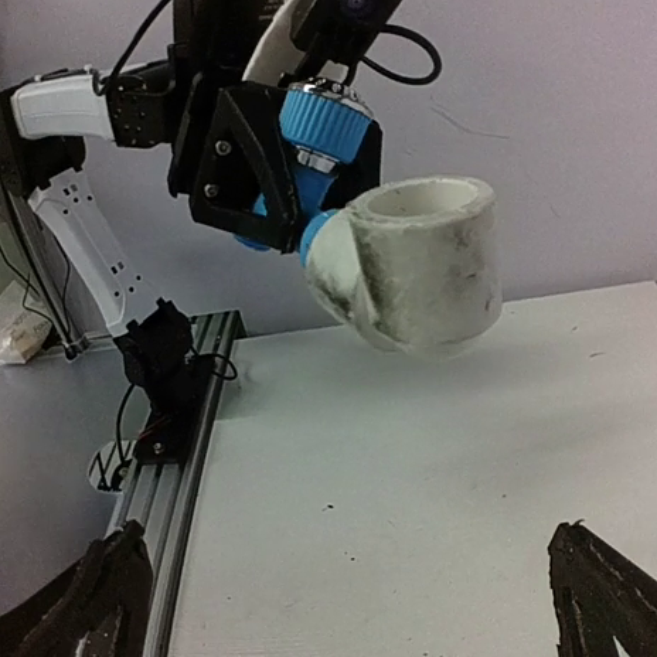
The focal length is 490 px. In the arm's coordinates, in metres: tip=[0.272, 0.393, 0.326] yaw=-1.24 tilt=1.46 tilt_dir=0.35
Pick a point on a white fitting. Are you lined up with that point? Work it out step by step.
White fitting: at (402, 266)
Where the gripper would land if lowered vertically: below the image
Error right in the image: about 0.016 m
Error up in the image: about 0.044 m
Image right, in the arm's axes = (cos(yaw), sin(yaw)) = (cos(-1.24), sin(-1.24)) = (0.325, -0.946)
Image up, in the arm's axes = (-sin(yaw), cos(yaw)) = (0.946, 0.325)
Move = error right * image right + error up * image up = 0.016 * (0.325, -0.946) + 0.044 * (0.946, 0.325) = (0.047, -0.001) m
Goal = tip + move = (0.272, 0.393) + (0.047, -0.001) = (0.319, 0.392) m
Length of the move = sqrt(0.047^2 + (-0.001)^2) = 0.047 m
Lined up (within 0.02 m)? 0.047 >= 0.02, so no
